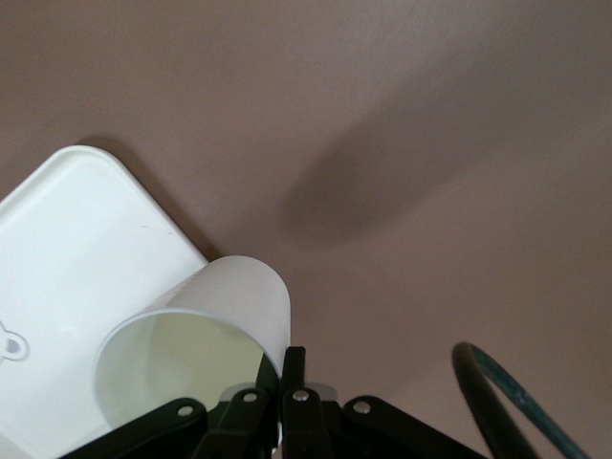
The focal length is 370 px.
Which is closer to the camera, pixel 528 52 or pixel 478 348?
pixel 528 52

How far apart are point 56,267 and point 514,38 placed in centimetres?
38.1

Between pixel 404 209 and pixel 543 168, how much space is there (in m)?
0.103

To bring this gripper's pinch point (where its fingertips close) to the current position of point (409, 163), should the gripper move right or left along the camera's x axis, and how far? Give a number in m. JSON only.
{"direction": "right", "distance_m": 0.084}

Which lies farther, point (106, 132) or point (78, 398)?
point (78, 398)

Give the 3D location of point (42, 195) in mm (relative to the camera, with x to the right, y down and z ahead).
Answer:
(-203, -27, 280)

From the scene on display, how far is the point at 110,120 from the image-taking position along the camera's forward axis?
0.870 feet

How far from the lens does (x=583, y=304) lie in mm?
298

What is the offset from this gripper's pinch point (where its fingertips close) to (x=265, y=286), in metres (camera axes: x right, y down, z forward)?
(-0.010, -0.033, 0.016)

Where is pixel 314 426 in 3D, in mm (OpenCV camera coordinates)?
(2, 52, 98)

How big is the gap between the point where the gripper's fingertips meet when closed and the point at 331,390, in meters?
0.177

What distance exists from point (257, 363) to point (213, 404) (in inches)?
1.29

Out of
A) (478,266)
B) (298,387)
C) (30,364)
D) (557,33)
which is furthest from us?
(30,364)

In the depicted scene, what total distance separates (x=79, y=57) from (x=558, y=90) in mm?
328

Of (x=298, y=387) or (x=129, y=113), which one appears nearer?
(x=298, y=387)

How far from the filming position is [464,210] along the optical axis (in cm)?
27.7

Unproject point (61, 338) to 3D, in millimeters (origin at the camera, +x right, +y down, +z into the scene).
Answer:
(-218, 95, 325)

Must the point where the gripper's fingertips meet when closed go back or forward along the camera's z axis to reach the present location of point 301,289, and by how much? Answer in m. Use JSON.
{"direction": "forward", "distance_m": 0.139}

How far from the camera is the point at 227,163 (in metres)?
0.272

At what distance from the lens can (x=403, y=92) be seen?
252mm

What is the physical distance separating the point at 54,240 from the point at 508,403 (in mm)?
413

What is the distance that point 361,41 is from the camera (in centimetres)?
24.3

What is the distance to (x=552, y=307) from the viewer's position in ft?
0.984

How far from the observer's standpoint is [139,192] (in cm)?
27.4

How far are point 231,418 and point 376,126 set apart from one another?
8.34 inches

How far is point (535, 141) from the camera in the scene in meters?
0.259

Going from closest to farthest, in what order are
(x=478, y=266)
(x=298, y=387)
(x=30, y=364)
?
1. (x=298, y=387)
2. (x=478, y=266)
3. (x=30, y=364)
